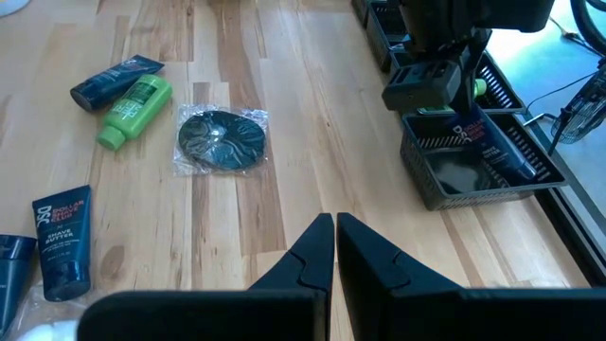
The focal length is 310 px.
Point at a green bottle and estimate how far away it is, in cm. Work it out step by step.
Position in the image: (133, 112)
Edges: (104, 145), (161, 78)
Size in the image = √((161 - 104)² + (145 - 78)²) = 88 px
True size ≈ 9.9 cm
Depth = focal length × true size / size in the image = 310 × 9.9 / 88 = 34.9 cm
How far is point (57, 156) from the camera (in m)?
0.308
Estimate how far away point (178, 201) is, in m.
0.305
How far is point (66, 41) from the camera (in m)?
0.391
